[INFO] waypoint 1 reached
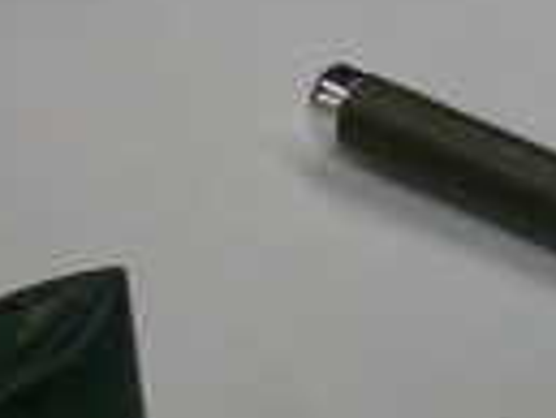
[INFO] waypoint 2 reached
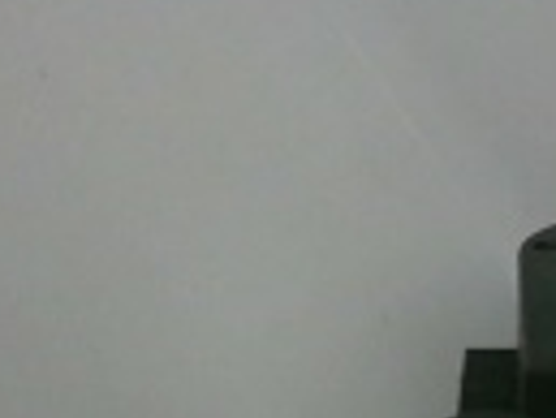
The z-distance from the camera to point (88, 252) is 5.5 inches.
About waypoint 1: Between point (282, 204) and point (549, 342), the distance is 2.9 inches.
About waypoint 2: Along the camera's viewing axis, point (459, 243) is 5.0 inches out.
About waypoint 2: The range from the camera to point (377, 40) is 5.5 inches.
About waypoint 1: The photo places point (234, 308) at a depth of 8.1 inches.
